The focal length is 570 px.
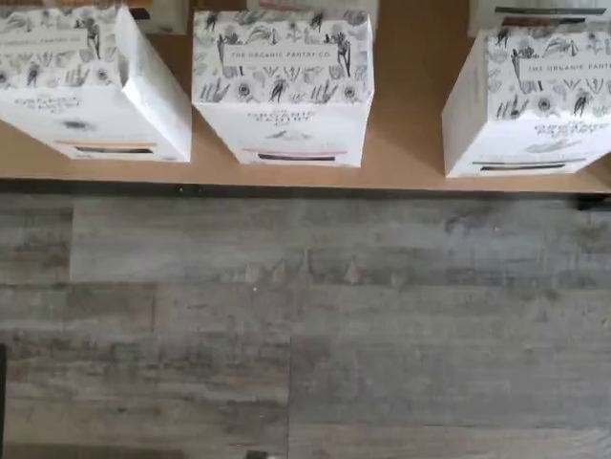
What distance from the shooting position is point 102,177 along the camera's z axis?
1.890 feet

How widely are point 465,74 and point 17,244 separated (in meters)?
0.51

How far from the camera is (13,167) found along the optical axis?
1.905ft

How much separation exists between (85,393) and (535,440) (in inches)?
18.51

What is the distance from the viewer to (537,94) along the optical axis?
0.37m

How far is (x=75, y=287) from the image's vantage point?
0.63m

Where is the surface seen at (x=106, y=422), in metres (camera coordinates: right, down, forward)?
(-0.219, 0.192, 0.613)

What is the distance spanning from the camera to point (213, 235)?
633 millimetres

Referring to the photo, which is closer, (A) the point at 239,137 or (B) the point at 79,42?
(B) the point at 79,42

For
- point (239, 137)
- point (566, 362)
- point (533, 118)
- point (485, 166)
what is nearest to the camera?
point (533, 118)

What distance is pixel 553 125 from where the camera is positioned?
38.8 centimetres

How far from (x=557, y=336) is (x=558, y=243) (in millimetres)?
97

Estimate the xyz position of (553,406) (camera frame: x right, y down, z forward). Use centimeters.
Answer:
(24.4, 16.9, 59.1)

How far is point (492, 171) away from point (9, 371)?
0.54 m

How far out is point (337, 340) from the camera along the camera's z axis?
610 mm

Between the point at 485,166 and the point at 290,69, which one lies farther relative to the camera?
the point at 485,166

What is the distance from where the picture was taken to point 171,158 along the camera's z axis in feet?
1.83

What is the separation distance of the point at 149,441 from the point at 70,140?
1.041 feet

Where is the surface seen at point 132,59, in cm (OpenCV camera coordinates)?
(-12.6, -12.5, 40.2)

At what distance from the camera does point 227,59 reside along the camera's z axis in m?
0.39

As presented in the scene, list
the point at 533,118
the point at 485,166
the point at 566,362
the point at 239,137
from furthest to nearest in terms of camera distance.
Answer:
1. the point at 566,362
2. the point at 485,166
3. the point at 239,137
4. the point at 533,118

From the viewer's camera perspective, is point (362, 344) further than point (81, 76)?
Yes

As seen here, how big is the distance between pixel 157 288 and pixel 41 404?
0.563 feet
